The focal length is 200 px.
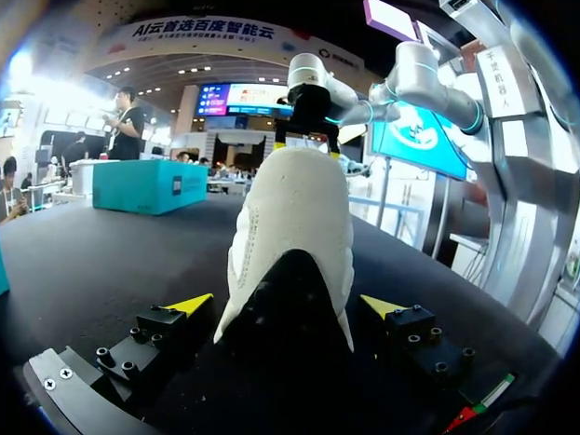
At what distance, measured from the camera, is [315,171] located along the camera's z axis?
0.082 meters

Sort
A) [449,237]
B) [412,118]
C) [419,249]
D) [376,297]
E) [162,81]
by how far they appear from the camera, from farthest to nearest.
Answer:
[162,81] > [419,249] > [449,237] > [412,118] > [376,297]

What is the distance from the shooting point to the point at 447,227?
5.011 ft

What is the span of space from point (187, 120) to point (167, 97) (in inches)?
58.95

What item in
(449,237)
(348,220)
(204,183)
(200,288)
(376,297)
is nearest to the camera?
(348,220)

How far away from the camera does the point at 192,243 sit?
0.285 metres

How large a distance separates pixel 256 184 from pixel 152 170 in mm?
444

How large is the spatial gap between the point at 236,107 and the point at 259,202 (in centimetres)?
770.1

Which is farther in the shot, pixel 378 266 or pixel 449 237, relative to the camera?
pixel 449 237

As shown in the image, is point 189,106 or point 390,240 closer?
point 390,240

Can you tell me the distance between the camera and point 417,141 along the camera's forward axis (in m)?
1.339

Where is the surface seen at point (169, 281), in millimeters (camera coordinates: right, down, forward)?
(-125, 66, 170)

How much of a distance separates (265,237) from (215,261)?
0.184 meters

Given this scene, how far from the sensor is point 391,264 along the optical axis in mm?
300

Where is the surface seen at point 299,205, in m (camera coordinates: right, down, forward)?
(0.004, -0.005, 0.081)

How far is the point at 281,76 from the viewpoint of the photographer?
6.206 m

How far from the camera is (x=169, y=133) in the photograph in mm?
5753

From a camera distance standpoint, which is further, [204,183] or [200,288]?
[204,183]

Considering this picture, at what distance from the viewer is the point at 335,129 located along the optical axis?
0.372m

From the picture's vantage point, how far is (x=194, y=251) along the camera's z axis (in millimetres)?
258

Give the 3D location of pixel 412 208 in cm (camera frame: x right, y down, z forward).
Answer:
(157.9, -13.0, 218.1)

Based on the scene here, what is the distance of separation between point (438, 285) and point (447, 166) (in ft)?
5.759

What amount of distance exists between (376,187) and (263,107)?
17.318 feet
